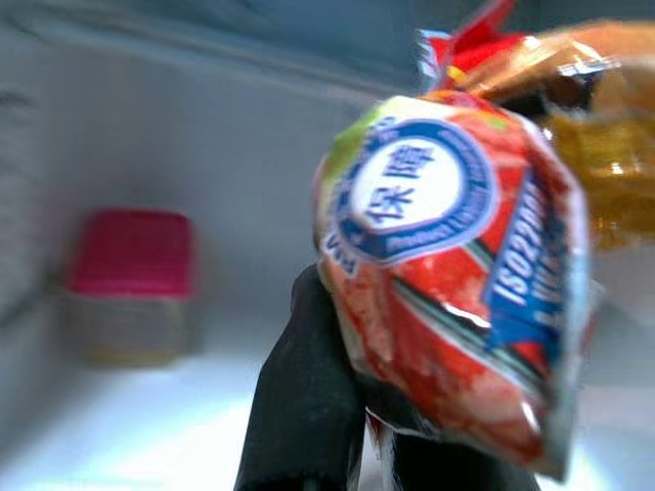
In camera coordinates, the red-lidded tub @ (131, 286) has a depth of 223 millimetres.
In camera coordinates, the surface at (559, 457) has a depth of 56 millimetres.
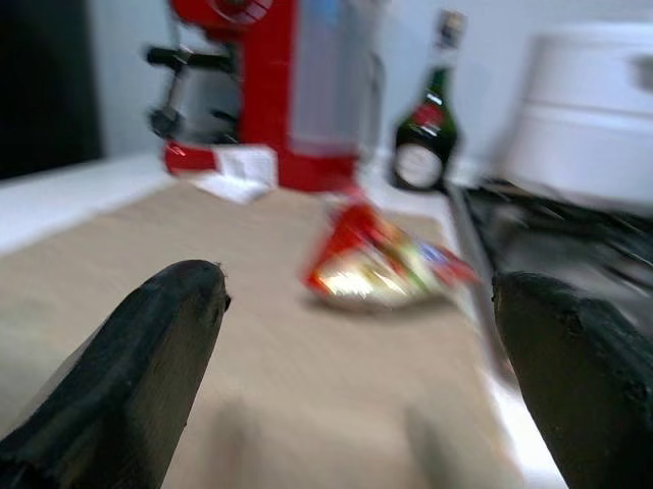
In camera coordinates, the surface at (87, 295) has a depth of 245 millimetres.
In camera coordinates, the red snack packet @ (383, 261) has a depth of 256 millimetres.
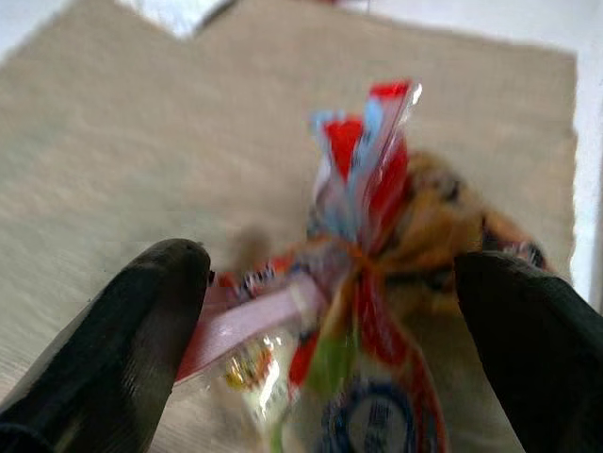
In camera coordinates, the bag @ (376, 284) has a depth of 99 millimetres.
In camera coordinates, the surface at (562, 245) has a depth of 153 millimetres.
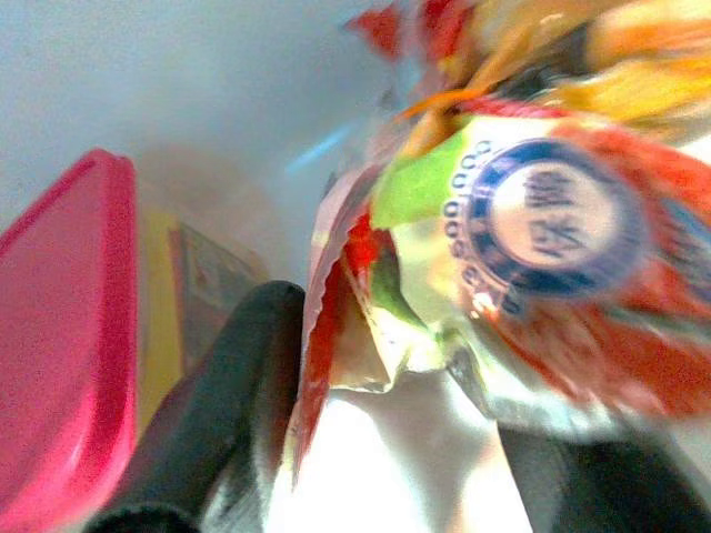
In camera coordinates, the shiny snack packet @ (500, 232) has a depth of 62 millimetres.
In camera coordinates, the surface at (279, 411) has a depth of 71 millimetres.
